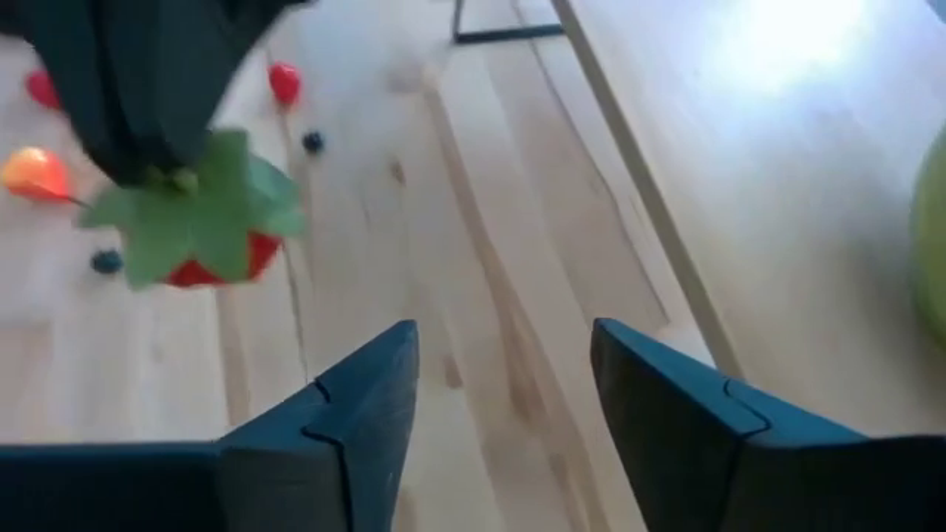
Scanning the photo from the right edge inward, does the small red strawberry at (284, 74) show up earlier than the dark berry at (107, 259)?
Yes

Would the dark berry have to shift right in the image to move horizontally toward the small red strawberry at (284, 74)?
Yes

